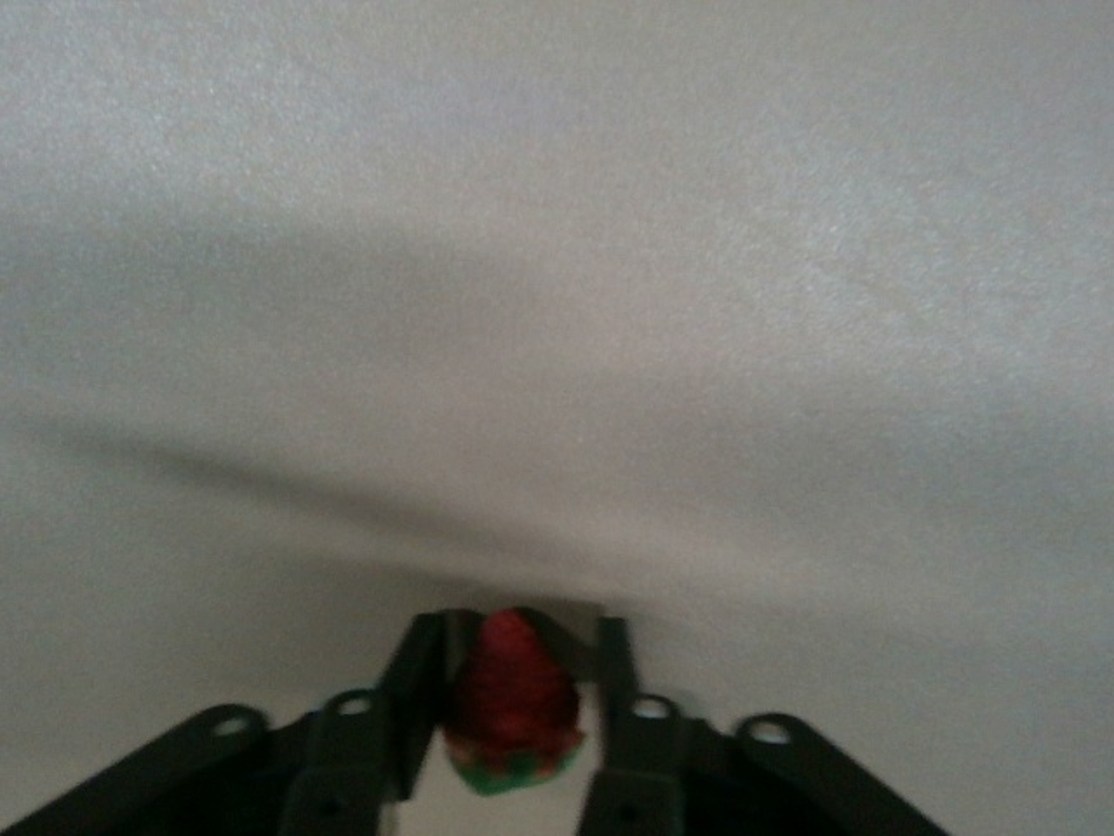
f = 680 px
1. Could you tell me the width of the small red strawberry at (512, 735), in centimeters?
About 2.9 cm.
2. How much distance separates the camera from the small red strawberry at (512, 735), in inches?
About 5.5 in.
